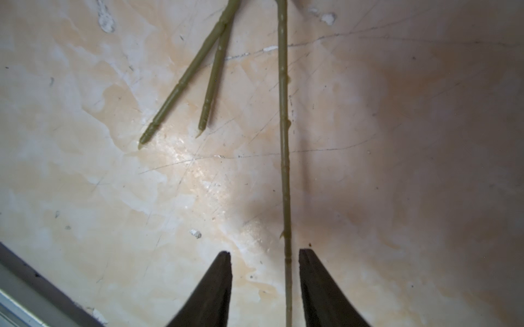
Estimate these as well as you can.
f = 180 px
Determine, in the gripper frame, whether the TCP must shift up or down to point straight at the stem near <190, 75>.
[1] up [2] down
[1]
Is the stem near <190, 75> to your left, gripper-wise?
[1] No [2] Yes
[2]
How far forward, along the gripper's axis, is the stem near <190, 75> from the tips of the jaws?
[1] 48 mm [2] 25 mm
[1]
